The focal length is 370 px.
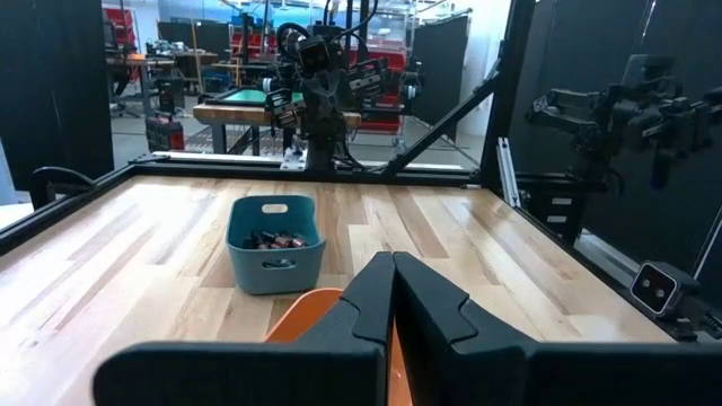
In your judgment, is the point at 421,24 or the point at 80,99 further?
the point at 421,24

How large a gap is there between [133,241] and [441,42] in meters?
5.19

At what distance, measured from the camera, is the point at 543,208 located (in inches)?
32.05

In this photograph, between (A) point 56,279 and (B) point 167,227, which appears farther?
(B) point 167,227

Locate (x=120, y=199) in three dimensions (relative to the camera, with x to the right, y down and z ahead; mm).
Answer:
(-401, -12, 598)

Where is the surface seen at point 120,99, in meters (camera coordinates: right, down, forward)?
(-3.208, -1.405, 4.772)

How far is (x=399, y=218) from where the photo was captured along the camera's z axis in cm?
60.8

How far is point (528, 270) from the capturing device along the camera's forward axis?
0.48 meters

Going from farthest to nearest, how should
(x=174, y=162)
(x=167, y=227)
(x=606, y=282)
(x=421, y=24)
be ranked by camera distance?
1. (x=421, y=24)
2. (x=174, y=162)
3. (x=167, y=227)
4. (x=606, y=282)

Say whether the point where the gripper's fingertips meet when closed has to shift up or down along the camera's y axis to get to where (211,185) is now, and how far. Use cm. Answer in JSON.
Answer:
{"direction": "up", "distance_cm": 5.8}

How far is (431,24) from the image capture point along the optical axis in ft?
16.37

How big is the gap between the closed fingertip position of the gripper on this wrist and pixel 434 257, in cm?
39.6

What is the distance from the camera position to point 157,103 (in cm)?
489.3

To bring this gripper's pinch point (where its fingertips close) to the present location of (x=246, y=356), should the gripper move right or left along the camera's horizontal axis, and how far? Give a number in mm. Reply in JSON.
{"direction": "left", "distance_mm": 21}

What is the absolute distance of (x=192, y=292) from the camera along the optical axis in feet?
1.26

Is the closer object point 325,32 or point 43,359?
point 43,359

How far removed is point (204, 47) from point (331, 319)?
225.29 inches

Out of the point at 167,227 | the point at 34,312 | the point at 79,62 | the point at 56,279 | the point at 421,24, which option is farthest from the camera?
the point at 421,24

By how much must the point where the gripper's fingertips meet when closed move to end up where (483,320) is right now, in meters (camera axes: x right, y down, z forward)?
(0.011, 0.001, -0.044)

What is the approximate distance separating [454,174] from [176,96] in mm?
5049

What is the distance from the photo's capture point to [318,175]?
0.76 meters

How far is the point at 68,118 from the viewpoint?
8.492ft

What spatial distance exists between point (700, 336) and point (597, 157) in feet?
1.65

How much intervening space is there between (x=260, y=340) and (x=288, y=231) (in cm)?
18.3

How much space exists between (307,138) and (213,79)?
15.830ft

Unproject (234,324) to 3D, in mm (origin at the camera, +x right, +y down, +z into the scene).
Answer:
(-123, 112, 345)

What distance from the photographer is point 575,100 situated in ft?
2.54
